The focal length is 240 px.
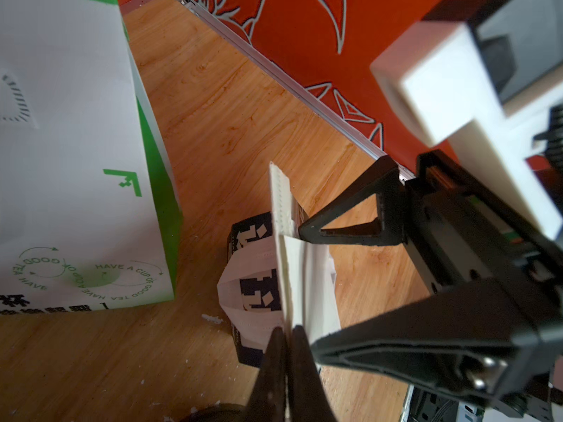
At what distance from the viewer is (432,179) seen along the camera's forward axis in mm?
142

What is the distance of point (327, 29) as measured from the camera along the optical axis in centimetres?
41.5

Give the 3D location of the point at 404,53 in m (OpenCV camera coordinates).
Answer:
(0.038, -0.046, 0.071)

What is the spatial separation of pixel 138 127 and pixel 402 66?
13.2 cm

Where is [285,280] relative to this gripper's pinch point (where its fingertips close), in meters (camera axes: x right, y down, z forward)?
(-0.001, -0.021, 0.003)

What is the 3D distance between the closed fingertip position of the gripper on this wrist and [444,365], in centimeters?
7.8

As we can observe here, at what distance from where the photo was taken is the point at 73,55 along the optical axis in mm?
107

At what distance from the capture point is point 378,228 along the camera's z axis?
178mm

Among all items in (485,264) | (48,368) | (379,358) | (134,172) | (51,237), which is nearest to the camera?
(485,264)

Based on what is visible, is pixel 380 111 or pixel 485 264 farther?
pixel 380 111

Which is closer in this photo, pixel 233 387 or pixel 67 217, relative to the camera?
pixel 67 217

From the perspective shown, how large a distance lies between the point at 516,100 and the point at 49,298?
324mm

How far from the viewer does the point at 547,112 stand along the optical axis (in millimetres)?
71

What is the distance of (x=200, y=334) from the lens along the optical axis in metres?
0.302

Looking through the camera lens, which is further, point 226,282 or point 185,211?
point 185,211

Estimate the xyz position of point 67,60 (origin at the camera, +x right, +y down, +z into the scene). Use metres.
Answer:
(-0.096, -0.064, 0.108)

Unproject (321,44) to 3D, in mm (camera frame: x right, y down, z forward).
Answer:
(77, -298, 441)

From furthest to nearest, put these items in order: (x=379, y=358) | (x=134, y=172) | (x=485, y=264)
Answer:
(x=134, y=172) → (x=379, y=358) → (x=485, y=264)

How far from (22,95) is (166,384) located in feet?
0.951

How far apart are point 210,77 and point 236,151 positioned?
0.468 feet

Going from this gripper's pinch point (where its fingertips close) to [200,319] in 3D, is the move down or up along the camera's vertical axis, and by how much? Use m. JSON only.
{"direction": "down", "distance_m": 0.080}

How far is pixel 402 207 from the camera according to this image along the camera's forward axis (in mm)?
163

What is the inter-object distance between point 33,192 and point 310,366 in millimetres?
181

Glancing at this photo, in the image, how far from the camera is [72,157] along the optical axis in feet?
0.448

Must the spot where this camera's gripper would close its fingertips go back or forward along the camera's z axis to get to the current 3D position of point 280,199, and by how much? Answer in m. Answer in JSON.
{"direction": "forward", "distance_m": 0.027}

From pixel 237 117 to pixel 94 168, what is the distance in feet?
0.965

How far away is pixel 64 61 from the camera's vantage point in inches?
4.24
